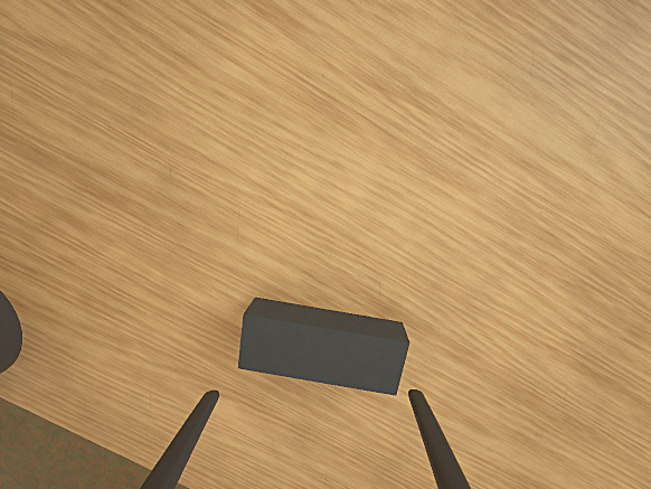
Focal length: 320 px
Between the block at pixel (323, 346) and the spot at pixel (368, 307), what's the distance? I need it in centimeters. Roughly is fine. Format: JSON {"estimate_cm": 4}
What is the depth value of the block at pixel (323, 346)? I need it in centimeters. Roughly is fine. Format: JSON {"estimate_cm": 19}
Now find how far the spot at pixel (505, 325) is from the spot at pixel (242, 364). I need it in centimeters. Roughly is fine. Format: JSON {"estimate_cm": 17}
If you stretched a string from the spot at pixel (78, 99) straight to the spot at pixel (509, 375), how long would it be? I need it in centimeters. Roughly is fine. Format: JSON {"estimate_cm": 32}
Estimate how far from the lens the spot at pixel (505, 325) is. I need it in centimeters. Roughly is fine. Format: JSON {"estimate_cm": 21}
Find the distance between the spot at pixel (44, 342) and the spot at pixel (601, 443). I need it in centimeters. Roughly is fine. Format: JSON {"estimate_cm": 41}
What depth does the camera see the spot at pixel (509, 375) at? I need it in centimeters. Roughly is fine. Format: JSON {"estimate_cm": 21}
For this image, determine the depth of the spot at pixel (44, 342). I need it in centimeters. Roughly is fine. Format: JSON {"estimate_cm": 23}
